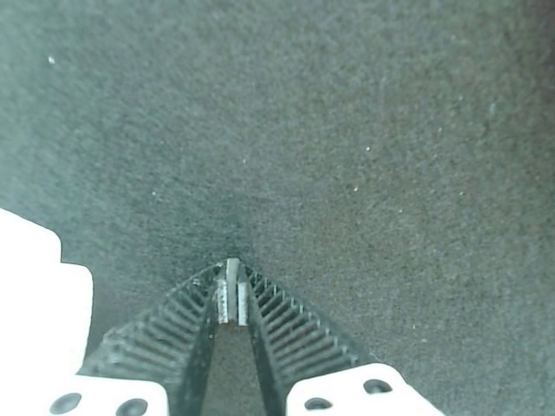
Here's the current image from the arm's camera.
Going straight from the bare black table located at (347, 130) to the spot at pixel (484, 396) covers 5 inches.
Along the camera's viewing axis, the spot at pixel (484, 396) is 6 inches out.
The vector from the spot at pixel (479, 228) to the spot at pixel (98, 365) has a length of 5 inches.
